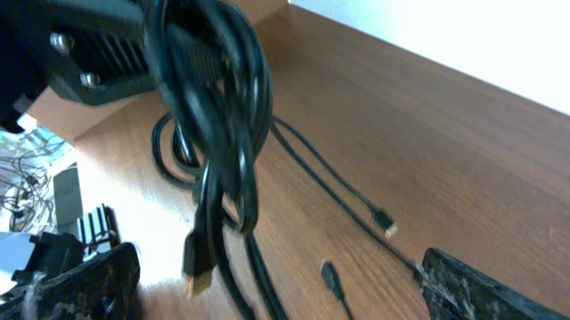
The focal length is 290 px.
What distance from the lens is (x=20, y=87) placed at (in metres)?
0.123

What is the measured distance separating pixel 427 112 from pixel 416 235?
0.246 metres

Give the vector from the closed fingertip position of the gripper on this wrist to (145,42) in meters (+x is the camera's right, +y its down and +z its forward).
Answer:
(-0.050, -0.077, 0.010)

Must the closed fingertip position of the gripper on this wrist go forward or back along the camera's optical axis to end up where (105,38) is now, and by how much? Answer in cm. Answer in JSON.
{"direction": "forward", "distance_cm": 2.2}

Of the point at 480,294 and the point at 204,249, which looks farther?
the point at 204,249

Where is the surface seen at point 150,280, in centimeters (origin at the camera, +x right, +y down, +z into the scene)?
(-22.7, 21.0, 49.4)

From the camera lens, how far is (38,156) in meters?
2.250

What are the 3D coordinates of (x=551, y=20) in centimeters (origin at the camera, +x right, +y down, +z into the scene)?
(37.8, -19.5, 40.4)

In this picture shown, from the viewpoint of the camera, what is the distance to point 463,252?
38.3 cm

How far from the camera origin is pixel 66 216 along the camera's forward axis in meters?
1.865

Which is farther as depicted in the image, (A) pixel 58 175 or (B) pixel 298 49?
(A) pixel 58 175

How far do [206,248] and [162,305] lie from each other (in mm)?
428

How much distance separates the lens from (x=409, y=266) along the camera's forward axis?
39.3cm

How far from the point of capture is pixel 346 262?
0.419 m

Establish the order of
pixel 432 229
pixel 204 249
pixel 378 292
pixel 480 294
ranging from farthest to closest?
pixel 432 229 → pixel 378 292 → pixel 204 249 → pixel 480 294

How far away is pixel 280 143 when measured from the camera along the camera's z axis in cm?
59.8

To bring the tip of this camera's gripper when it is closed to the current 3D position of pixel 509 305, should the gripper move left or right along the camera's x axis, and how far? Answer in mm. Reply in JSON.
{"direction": "right", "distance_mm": 49}

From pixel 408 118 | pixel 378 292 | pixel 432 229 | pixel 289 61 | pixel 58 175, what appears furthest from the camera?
pixel 58 175

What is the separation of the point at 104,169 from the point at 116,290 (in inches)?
29.52

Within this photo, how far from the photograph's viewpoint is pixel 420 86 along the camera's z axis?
58.1cm

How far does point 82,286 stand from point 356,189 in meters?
0.451

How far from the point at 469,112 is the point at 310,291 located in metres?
0.413

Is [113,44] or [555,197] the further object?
[555,197]

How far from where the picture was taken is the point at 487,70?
52.8 cm

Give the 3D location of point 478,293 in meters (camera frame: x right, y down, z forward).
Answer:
(0.048, 0.033, 0.070)

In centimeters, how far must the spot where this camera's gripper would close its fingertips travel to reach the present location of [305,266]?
36.2

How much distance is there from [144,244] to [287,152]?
32.3cm
